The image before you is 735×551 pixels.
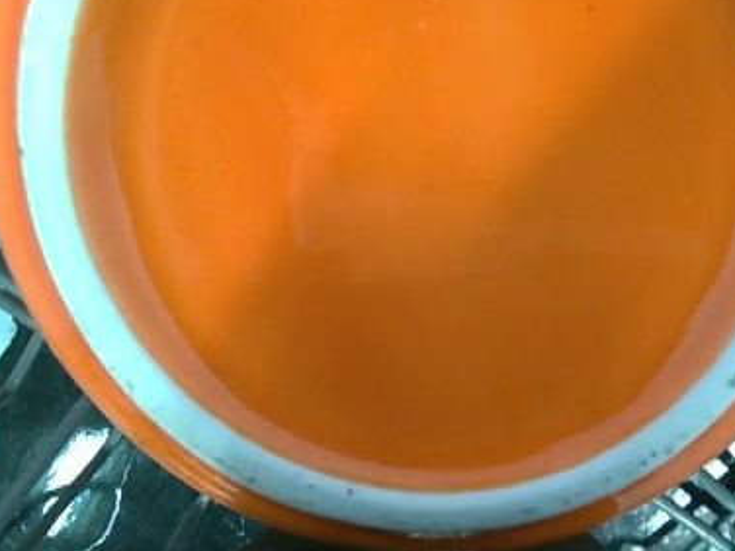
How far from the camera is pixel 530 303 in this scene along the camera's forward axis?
0.079m

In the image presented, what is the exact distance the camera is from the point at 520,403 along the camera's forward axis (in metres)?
0.080

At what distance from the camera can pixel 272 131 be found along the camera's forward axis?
0.080 metres

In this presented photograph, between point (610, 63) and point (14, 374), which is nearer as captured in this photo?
point (610, 63)

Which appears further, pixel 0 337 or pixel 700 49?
pixel 0 337

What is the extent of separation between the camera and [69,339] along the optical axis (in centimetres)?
8.0

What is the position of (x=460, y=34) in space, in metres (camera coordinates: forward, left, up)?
(0.077, -0.009, 0.024)

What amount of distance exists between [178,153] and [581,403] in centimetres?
4.9

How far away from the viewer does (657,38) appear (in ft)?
0.248

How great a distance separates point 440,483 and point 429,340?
0.015 meters

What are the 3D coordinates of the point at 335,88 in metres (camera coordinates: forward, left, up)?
(0.079, 0.003, 0.018)

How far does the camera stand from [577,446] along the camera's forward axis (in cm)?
7.9

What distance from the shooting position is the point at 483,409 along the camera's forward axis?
8.0cm

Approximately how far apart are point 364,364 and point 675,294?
0.110ft

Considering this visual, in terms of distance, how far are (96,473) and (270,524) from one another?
165 mm

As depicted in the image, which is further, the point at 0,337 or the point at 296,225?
the point at 0,337

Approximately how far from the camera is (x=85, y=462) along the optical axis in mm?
230

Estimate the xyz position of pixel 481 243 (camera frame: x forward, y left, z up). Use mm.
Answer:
(79, -12, 3)

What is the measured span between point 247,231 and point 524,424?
0.116 ft

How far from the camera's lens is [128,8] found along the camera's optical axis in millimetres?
78
